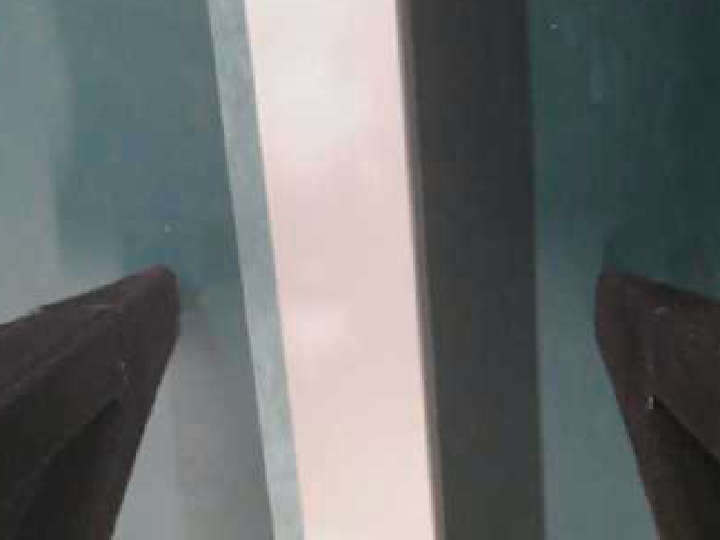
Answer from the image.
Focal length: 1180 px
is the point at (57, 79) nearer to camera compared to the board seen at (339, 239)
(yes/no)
No.
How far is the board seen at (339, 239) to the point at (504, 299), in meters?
0.056 m.
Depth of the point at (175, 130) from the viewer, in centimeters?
16.9 cm.
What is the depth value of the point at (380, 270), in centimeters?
12.4 cm.
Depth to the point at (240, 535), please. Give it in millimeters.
191 mm.
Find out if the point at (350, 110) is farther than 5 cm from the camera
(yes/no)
Yes.
